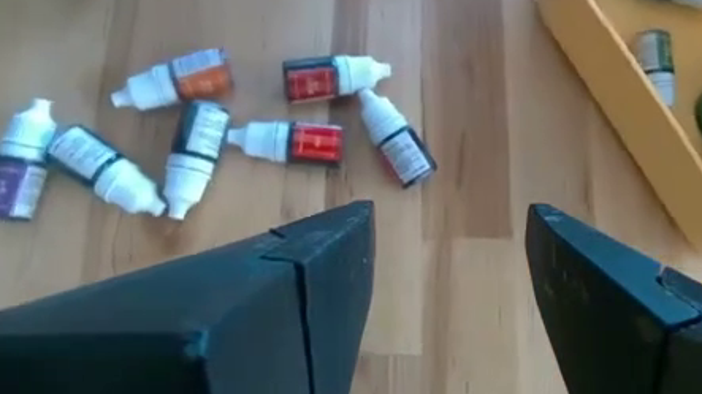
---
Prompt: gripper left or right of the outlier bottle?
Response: right

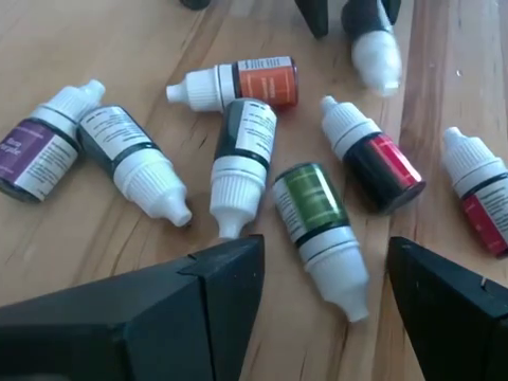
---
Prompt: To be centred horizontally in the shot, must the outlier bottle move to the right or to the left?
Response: left

